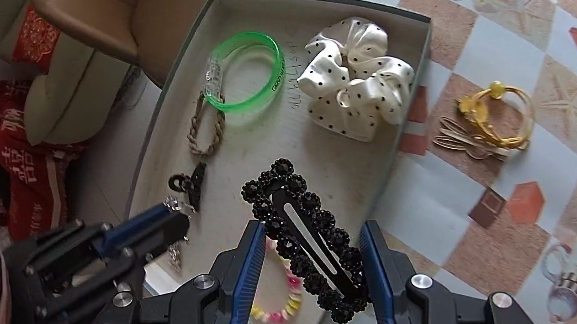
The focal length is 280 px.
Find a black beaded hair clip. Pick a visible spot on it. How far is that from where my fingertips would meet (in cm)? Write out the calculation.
Where the fingertips would meet: at (313, 236), depth ≈ 12.9 cm
Black beaded hair clip: at (279, 185), depth ≈ 12.2 cm
Ahead = object depth − fingertip depth = 12.2 − 12.9 = -0.7 cm
Right of the fingertips ≈ -1.5 cm
Down from the fingertips ≈ -2.5 cm
Distance = √(ahead² + right² + down²) = √((-0.7)² + (-1.5)² + (-2.5)²) = 3.0 cm
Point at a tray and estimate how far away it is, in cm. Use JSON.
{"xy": [347, 173], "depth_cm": 19.9}
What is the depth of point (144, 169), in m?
0.239
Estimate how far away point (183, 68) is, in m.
0.242
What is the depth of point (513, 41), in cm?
16.8
